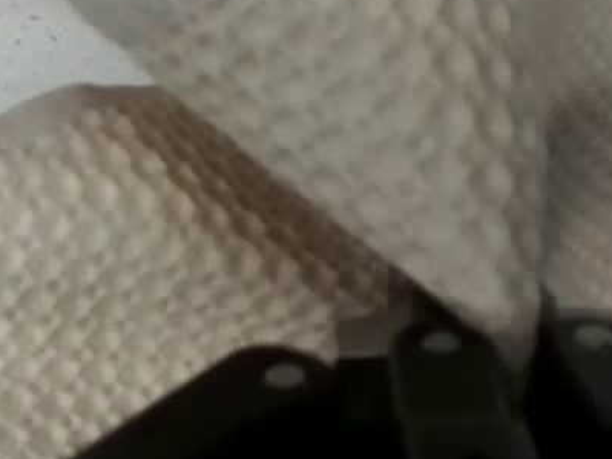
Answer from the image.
### Could you work out the distance between pixel (367,200) and pixel (404,392) (centimeters)? Roughly is fine. Answer in JSON.
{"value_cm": 3}

### Measure how far pixel (209,79) and pixel (419,203) are from each other. Give it in centimeters. Roughly is fine. Answer in JSON.
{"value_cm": 3}

### I'm wondering how far pixel (482,399) is from pixel (286,49). Give it in centimeters. Roughly is fine. Answer in JSON.
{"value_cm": 5}

### Find the distance between pixel (209,79) and the camera. Give it in centimeters. Roughly is fine. Answer in JSON.
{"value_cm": 15}

### How far away does pixel (367,200) sit from the point where this was shot (centimeters)? Roughly is fine. Answer in JSON.
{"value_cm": 15}

### For this image, determine the depth of pixel (404,392). Give it in centimeters. Roughly is fine. Answer in JSON.
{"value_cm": 12}

